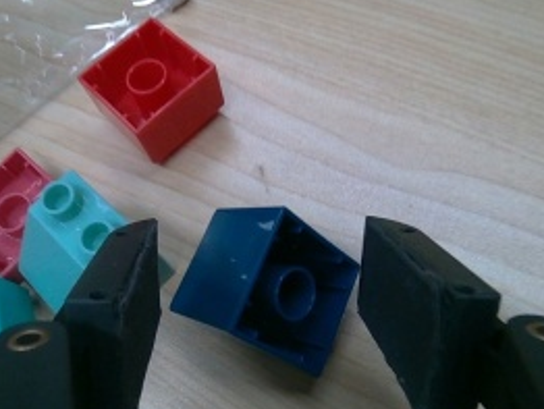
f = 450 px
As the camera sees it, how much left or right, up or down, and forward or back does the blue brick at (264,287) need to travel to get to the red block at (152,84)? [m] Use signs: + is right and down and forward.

[-0.032, -0.059, 0.038]

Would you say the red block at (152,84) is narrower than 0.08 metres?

yes

